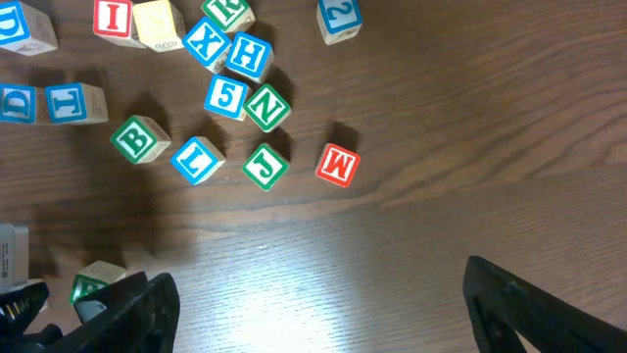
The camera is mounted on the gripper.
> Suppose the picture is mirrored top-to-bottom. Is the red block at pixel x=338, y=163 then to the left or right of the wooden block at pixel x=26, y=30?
right
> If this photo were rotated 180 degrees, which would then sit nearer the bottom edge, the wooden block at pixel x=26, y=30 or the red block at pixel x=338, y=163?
the wooden block
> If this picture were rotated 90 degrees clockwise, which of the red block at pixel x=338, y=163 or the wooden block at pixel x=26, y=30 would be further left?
the red block
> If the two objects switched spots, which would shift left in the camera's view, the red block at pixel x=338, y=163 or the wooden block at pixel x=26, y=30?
the red block
